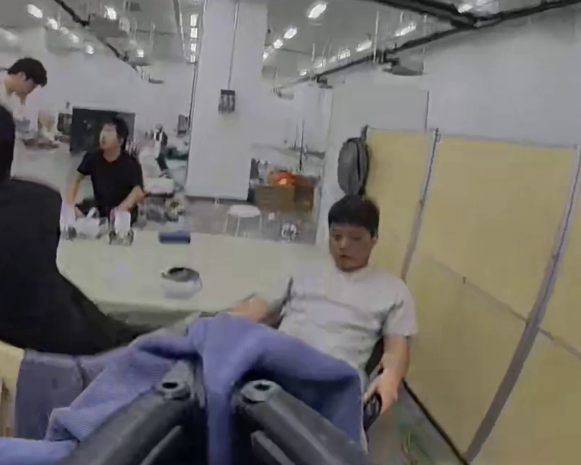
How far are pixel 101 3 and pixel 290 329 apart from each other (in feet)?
23.94

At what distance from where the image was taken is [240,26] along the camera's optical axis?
566.6 cm

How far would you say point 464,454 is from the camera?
1518mm

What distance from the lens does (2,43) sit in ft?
18.76

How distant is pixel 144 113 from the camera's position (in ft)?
21.71

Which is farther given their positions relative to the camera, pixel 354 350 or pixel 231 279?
pixel 231 279

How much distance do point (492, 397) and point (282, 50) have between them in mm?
7023

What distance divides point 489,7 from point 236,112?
4.94 meters

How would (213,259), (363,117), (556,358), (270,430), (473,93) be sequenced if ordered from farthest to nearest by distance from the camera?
(473,93)
(363,117)
(213,259)
(556,358)
(270,430)

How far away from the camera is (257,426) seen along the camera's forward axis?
79 mm

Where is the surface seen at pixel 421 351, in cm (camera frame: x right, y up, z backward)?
(67.7, -61.3, -199.1)

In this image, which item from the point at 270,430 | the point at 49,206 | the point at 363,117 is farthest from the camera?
the point at 363,117

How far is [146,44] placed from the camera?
644.6 cm

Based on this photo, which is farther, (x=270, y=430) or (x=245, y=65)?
(x=245, y=65)

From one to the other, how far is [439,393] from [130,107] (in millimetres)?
6632

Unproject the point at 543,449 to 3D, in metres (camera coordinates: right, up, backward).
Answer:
(0.902, -0.771, -1.149)

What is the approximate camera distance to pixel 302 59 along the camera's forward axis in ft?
23.66

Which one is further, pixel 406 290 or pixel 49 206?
pixel 406 290

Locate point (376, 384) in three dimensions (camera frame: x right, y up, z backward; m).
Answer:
(0.270, -0.465, -1.195)

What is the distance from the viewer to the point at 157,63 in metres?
6.49

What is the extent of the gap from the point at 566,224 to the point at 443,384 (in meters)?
0.93

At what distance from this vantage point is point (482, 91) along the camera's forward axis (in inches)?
261.65

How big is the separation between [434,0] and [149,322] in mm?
6722
